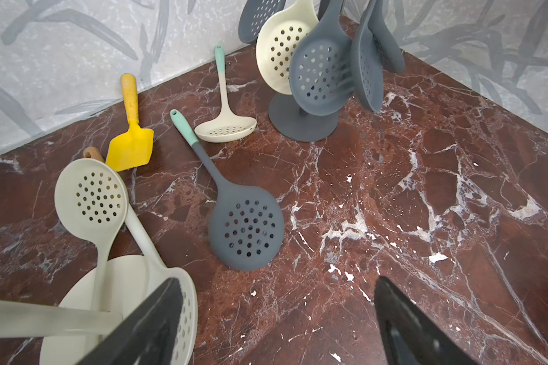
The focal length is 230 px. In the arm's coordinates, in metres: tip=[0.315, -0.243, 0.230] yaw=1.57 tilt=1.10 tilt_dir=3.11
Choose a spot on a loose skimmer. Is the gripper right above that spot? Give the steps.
Loose skimmer: at (246, 232)
Where the gripper would land: (268, 322)
Gap right in the picture ≈ -0.032 m
Gap up in the picture ≈ 0.088 m
Picture right, in the arm's axes = (cos(yaw), sin(yaw)) = (cos(1.57), sin(1.57)) = (0.001, 1.000)
Picture up, in the arm's axes = (-sin(yaw), cos(yaw)) = (-1.000, 0.001)
Move = gap right · picture right + gap up · picture up = -0.032 · (0.001, 1.000) + 0.088 · (-1.000, 0.001) = (-0.088, -0.032) m
Target = tip + move = (0.315, -0.243) + (-0.088, -0.032) = (0.227, -0.275) m
Distance to move = √((-0.088)² + (-0.032)²) = 0.094 m
Lined up (within 0.02 m)? 0.094 ≥ 0.02, so no
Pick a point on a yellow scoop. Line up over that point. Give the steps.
Yellow scoop: at (131, 144)
Where the gripper would land: (268, 322)
Gap right in the picture ≈ -0.234 m
Gap up in the picture ≈ 0.228 m
Picture right, in the arm's axes = (cos(yaw), sin(yaw)) = (cos(1.57), sin(1.57)) = (0.001, 1.000)
Picture up, in the arm's axes = (-sin(yaw), cos(yaw)) = (-1.000, 0.001)
Move = gap right · picture right + gap up · picture up = -0.234 · (0.001, 1.000) + 0.228 · (-1.000, 0.001) = (-0.228, -0.234) m
Target = tip + move = (0.315, -0.243) + (-0.228, -0.234) = (0.087, -0.477) m
Distance to move = √((-0.228)² + (-0.234)²) = 0.327 m
Lined up to begin with (within 0.02 m)? 0.327 ≥ 0.02, so no
